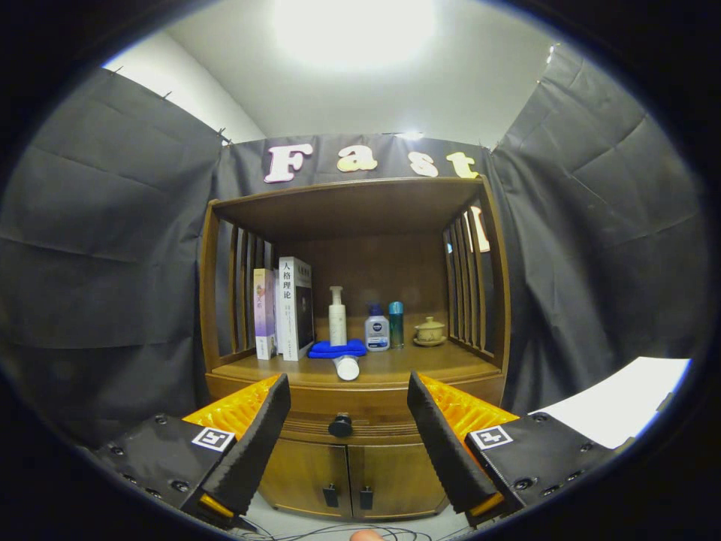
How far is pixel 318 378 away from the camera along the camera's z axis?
385mm

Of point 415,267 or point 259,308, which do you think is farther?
point 415,267

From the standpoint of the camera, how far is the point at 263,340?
503 millimetres

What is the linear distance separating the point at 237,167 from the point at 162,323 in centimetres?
108.0

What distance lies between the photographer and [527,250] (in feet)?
3.383

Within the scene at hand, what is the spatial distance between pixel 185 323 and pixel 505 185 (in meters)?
1.893

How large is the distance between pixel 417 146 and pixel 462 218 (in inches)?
43.64

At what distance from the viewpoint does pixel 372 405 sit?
33.4cm

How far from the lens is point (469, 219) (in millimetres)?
512

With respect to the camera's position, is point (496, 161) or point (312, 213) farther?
point (496, 161)

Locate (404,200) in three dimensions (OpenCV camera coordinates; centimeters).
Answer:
(9.4, -17.1, 50.4)

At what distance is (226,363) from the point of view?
429 mm

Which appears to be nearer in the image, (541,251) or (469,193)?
(469,193)

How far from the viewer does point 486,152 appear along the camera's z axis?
133.1cm

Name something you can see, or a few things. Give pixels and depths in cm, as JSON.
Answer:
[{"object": "folded blue cloth", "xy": [337, 349], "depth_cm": 54.4}, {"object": "white pump bottle", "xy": [337, 317], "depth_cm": 61.3}, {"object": "saucer", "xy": [430, 343], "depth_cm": 59.0}, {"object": "shut wooden drawer", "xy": [366, 412], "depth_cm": 33.2}, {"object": "slim teal bottle", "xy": [397, 324], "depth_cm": 61.0}]

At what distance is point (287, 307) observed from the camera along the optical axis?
521 mm

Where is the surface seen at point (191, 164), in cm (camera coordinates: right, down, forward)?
(-91.3, -67.7, 98.8)

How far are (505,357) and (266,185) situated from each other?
1.354m
